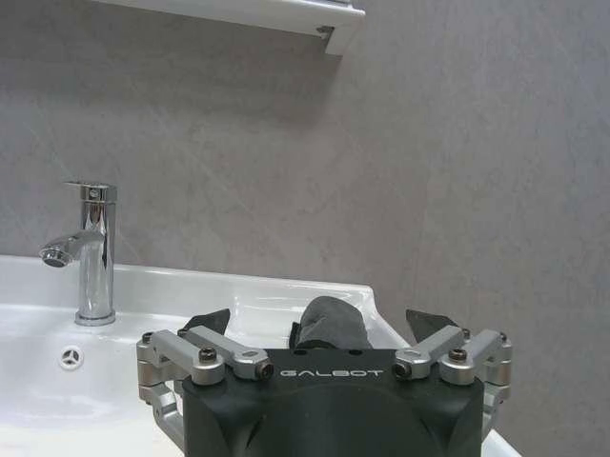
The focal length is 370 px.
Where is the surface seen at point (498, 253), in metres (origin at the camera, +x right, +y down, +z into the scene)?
(0.344, 0.039, 0.644)

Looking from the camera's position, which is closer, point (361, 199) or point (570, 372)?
point (361, 199)

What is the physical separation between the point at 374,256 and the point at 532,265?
289mm

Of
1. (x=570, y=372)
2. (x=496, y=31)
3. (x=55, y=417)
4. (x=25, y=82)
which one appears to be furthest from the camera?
(x=570, y=372)

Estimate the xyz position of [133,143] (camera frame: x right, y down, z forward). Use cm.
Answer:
(-25.6, -13.6, 56.5)

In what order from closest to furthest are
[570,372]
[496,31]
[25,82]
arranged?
[25,82] → [496,31] → [570,372]

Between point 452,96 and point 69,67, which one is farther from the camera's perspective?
point 452,96

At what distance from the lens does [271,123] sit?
0.585 meters

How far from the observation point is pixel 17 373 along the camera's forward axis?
1.465 feet

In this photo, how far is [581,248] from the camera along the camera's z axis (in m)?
0.660

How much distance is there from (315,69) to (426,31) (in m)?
0.195

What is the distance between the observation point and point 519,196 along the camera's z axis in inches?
25.21

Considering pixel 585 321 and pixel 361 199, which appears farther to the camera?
pixel 585 321

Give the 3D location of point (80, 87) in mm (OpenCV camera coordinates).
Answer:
(-330, -217, 551)

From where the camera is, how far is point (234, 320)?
548 millimetres

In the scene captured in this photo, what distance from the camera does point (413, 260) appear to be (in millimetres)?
629

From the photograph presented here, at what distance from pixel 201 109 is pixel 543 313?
0.685m

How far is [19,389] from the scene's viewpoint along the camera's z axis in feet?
1.453

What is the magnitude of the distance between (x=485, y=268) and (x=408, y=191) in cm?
19.6

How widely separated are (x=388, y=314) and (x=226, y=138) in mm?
394

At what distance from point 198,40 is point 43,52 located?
0.227 m

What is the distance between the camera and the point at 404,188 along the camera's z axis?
2.027 ft

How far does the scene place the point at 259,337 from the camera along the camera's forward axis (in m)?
0.516
